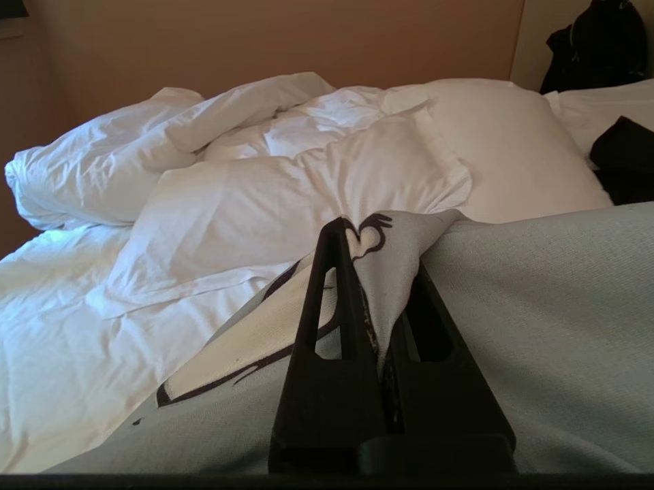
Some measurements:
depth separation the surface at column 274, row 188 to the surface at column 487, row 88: 0.149 metres.
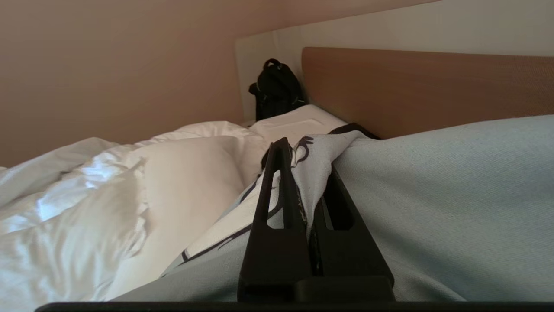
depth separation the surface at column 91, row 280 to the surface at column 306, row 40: 0.874 metres.
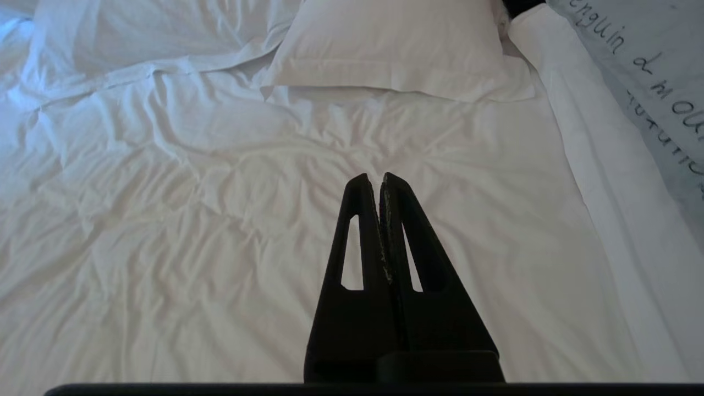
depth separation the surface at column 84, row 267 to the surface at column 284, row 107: 0.157 metres.
